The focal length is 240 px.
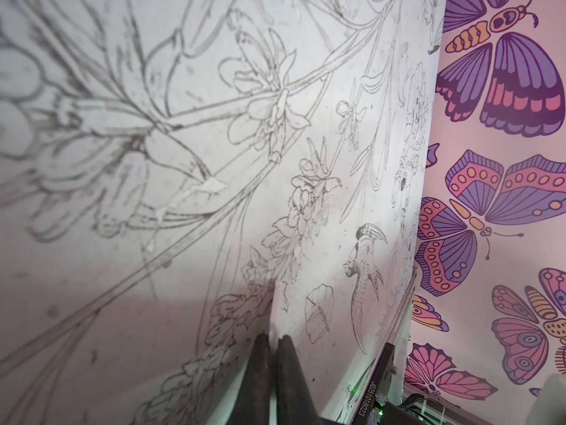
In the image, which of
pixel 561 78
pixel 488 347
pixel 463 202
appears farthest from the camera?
pixel 488 347

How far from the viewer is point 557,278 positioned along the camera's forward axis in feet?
1.285

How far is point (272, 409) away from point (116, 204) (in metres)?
0.074

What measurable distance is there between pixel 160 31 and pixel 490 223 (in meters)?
0.527

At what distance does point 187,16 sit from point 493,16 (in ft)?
1.656

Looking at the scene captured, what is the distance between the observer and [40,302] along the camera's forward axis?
0.146 ft

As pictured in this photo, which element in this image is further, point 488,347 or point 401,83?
point 488,347

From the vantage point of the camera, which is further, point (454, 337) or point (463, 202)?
point (454, 337)

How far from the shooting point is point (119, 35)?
0.048 m

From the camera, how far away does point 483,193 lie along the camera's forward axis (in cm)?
41.9

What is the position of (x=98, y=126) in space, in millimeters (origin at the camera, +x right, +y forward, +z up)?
(-37, 48, 16)

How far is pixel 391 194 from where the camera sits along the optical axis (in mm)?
257

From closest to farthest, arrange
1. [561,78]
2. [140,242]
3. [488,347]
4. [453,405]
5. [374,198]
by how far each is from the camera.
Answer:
1. [140,242]
2. [374,198]
3. [561,78]
4. [488,347]
5. [453,405]

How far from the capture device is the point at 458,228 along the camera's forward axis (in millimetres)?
452

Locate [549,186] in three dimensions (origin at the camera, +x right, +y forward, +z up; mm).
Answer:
(389, 373, 36)

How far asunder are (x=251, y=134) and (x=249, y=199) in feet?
0.069

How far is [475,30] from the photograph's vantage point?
38.2cm

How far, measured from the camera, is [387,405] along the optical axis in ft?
0.936

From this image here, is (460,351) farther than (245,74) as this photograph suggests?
Yes

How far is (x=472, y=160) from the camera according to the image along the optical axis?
1.373 feet

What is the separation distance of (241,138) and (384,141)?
0.553ft

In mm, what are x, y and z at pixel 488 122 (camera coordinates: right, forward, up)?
(321, 396, 133)

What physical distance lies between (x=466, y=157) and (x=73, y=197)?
1.700 ft
